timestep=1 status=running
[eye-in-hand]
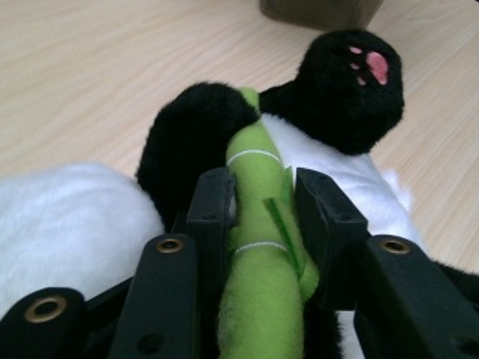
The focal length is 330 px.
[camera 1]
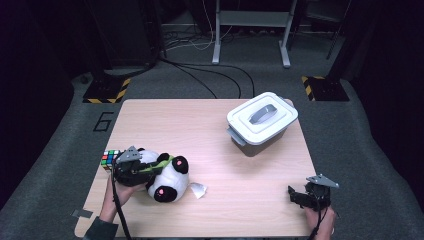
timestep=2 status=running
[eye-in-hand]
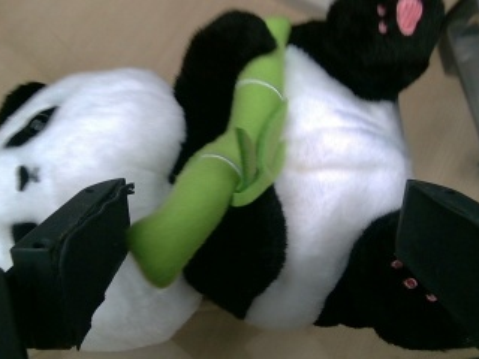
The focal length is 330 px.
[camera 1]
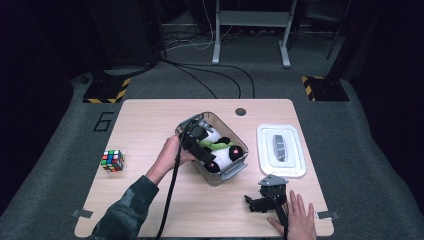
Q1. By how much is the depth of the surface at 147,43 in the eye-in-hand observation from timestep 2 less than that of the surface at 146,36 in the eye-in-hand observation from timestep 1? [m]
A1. 0.055m

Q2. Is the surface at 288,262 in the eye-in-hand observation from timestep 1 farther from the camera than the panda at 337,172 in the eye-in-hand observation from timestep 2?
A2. no

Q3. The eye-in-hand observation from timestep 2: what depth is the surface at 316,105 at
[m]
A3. roughly 0.134m

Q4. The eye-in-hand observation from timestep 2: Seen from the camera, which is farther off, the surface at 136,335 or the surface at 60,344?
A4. the surface at 136,335

